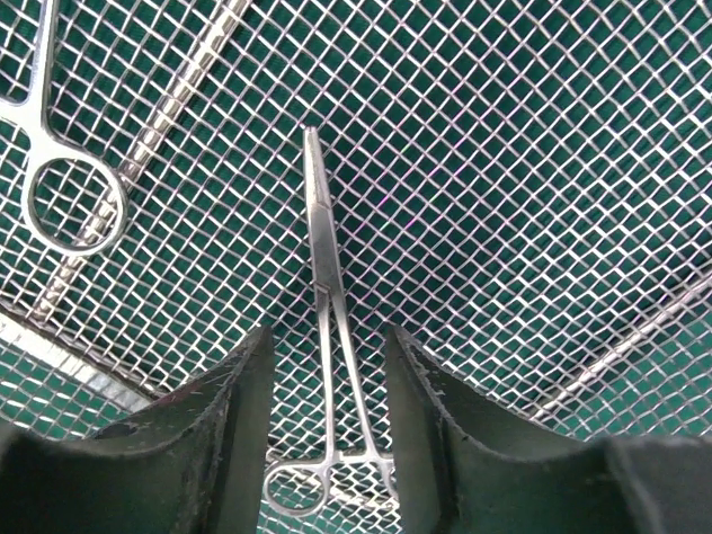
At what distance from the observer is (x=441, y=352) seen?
0.516 ft

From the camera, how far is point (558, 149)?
129 millimetres

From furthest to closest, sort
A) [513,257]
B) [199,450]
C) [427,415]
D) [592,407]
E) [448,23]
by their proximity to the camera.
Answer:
[592,407]
[513,257]
[448,23]
[427,415]
[199,450]

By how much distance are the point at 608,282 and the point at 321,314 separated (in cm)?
8.6

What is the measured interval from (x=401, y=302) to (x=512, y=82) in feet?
0.219

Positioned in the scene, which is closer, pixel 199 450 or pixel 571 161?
pixel 199 450

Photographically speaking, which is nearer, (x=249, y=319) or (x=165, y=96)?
(x=165, y=96)

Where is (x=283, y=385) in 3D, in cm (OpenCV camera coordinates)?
(-2.4, 4.0, 16.1)

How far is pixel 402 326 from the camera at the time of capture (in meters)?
0.150

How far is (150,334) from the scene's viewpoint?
0.494 ft

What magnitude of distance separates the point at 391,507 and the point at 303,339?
6.6cm

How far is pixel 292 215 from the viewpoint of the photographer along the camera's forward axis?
13.5cm

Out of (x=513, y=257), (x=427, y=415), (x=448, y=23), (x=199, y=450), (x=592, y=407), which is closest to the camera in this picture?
(x=199, y=450)

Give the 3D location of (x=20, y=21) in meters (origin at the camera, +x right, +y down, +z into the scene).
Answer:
(-0.078, -0.057, 0.111)

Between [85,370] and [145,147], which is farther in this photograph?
[85,370]

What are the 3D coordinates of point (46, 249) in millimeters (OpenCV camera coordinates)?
(-88, -5, 135)

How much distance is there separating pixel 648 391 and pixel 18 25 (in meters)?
0.208

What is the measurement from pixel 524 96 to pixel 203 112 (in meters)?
0.081

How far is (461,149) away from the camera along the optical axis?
0.128 meters

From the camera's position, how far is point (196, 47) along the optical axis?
0.376ft

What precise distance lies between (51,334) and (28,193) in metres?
0.048

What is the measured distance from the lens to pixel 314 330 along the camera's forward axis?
152 millimetres

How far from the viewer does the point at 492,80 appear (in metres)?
0.121
